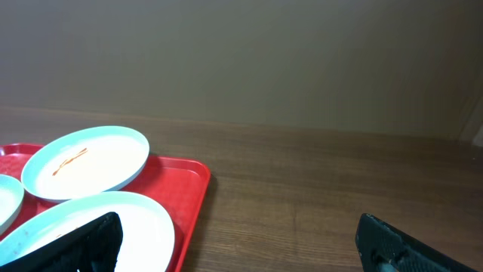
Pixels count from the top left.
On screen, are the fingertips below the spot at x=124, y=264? No.
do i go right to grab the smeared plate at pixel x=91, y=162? No.
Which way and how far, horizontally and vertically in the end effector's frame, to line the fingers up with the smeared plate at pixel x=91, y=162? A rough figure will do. Left: 26 cm; down: 14 cm.
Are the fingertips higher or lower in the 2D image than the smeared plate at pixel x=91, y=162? Lower.
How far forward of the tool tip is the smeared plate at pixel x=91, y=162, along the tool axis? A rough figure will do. About 29 cm.
